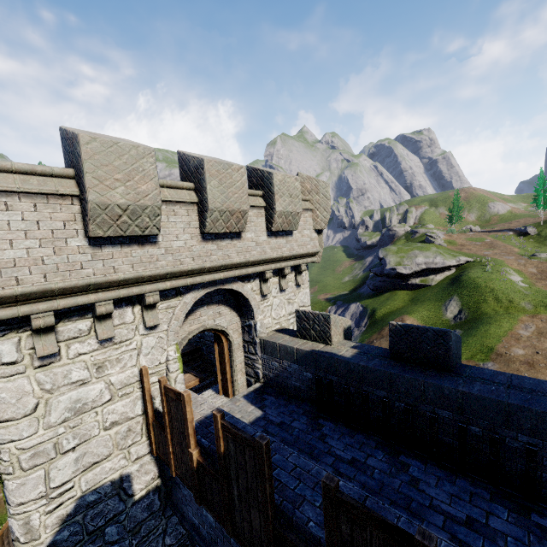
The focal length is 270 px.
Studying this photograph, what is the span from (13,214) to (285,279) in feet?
24.8

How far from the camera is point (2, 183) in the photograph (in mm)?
4402

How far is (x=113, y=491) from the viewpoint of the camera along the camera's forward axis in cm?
621

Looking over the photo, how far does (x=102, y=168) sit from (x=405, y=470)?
27.7 ft

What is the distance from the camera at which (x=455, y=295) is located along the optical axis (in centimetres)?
3659

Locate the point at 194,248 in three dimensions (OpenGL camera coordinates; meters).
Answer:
(-2.04, 0.65, -7.05)

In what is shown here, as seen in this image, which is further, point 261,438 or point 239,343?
point 239,343

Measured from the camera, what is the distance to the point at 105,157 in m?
5.07

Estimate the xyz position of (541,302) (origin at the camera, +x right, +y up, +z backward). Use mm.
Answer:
(30034, -3305, -30656)

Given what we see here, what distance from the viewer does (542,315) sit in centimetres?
2930

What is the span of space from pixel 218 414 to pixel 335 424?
13.8 ft

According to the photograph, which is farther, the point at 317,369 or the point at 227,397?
the point at 227,397

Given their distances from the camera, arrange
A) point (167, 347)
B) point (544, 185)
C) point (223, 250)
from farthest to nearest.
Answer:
point (544, 185), point (223, 250), point (167, 347)

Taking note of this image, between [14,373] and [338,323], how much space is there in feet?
24.6

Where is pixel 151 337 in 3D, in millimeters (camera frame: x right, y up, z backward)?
(-3018, -1578, -6777)

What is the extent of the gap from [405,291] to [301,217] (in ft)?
136

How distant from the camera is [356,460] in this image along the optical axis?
19.8ft

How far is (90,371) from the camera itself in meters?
5.82

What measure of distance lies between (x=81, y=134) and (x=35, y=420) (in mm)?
5369

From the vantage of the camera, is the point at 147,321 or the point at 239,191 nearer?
the point at 147,321

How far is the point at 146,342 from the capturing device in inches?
263

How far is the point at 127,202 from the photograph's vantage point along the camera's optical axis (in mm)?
5371

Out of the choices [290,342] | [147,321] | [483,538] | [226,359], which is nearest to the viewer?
[483,538]
